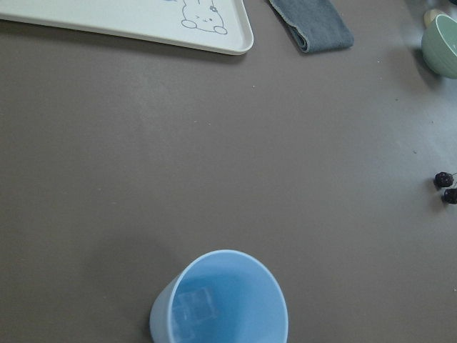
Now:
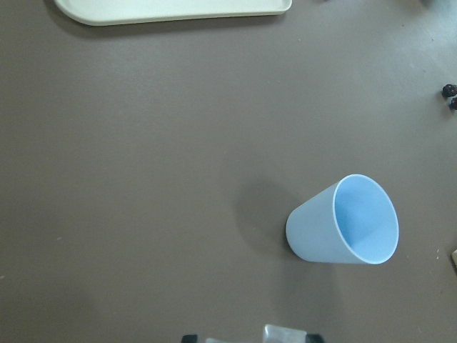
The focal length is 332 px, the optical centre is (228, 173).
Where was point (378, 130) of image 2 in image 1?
[338, 208]
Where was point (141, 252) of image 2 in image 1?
out of view
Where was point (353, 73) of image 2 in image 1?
[320, 138]
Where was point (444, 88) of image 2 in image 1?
[437, 175]
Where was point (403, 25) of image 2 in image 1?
[397, 100]
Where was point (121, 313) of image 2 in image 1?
out of view
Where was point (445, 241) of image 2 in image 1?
out of view
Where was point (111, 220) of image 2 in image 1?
out of view
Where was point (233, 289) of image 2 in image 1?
out of view
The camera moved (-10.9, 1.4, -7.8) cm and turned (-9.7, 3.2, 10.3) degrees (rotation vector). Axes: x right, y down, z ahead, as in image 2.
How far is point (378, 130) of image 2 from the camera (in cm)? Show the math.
In image 1: (338, 208)
Lens distortion: small
With the camera's turn undone = (338, 208) rotated by (9.7, -3.2, -10.3) degrees = (317, 134)
Shift in x = 317 - 378 = -61 px
Pixels from centre = 317 - 228 = 89 px
Depth = (focal length · move right - pixels from centre · move ahead) / shift = (332 · (-10.9) - 89 · (-7.8)) / (-61) = (-3618.8 - (-694.2)) / (-61) = -2924.6 / (-61) = 47.9 cm
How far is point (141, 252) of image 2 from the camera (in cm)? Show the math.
In image 1: out of view, so can't triangulate
Depth by eye ≈ 27.0 cm
